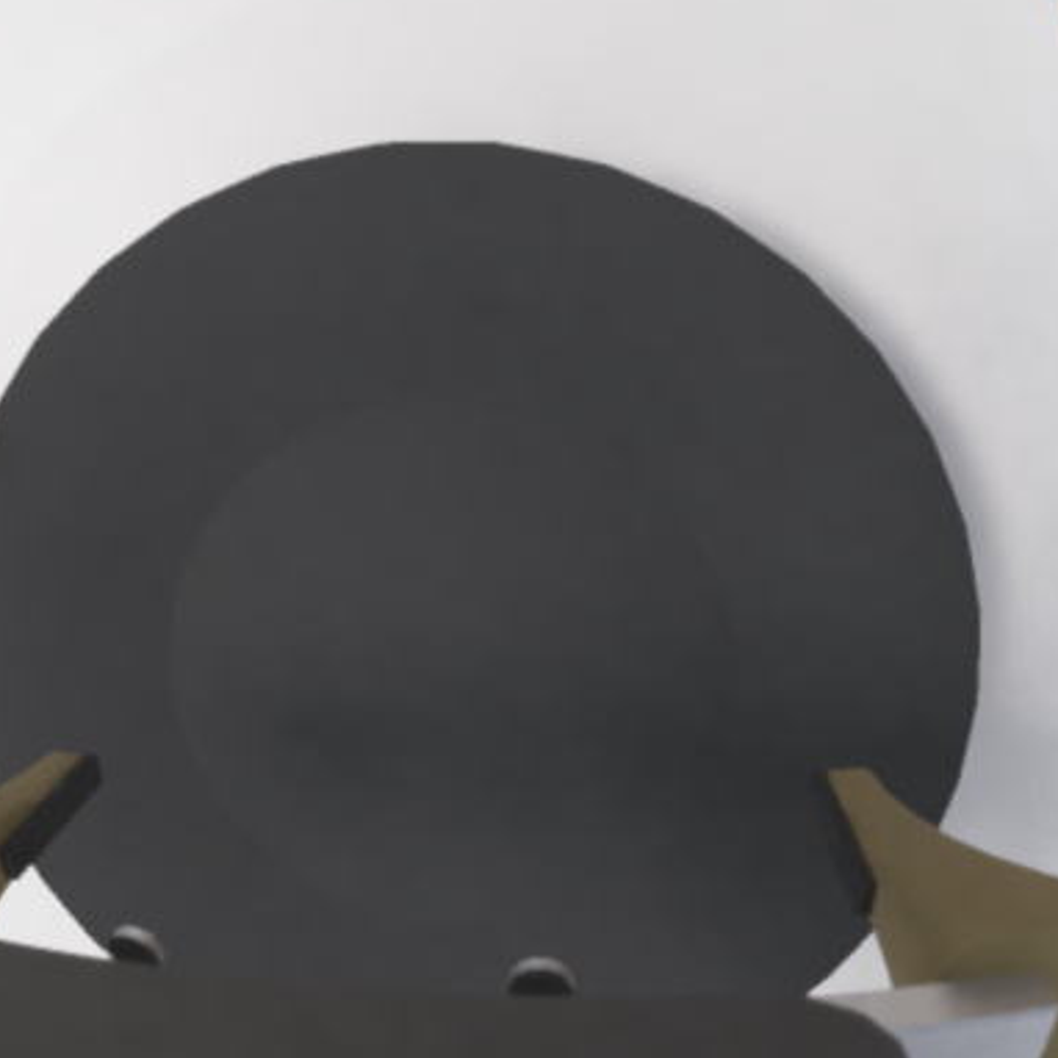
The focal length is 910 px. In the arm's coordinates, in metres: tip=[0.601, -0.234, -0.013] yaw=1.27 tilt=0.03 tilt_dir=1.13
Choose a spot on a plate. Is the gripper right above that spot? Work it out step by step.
Plate: at (463, 583)
Going straight down, the gripper lands at: (463, 658)
Error right in the image ≈ 0.001 m
Error up in the image ≈ 0.014 m
Image right, in the arm's axes = (cos(yaw), sin(yaw)) = (cos(1.27), sin(1.27)) = (0.296, 0.955)
Image up, in the arm's axes = (-sin(yaw), cos(yaw)) = (-0.955, 0.296)
Move = error right · image right + error up · image up = 0.001 · (0.296, 0.955) + 0.014 · (-0.955, 0.296) = (-0.013, 0.005) m
New position = tip + move = (0.601, -0.234) + (-0.013, 0.005) = (0.588, -0.229) m
Length of the move = √((-0.013)² + 0.005²) = 0.014 m
Lined up (within 0.02 m)? 0.014 < 0.02, so yes
